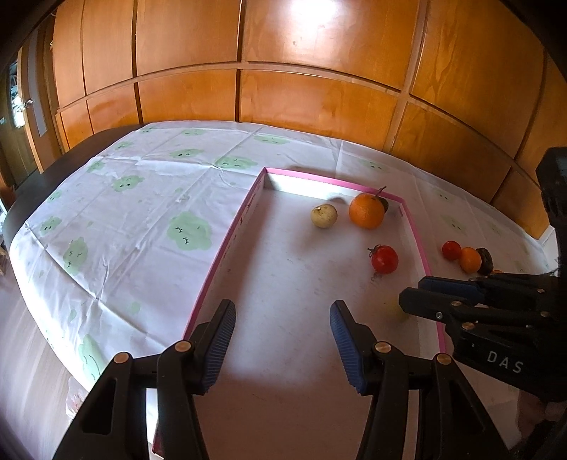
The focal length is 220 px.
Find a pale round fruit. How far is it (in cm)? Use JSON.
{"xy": [323, 216], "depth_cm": 22.1}
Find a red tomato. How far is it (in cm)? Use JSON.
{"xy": [385, 257], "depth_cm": 18.9}
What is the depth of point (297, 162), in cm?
34.0
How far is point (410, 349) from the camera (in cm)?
15.1
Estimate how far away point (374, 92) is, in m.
0.358
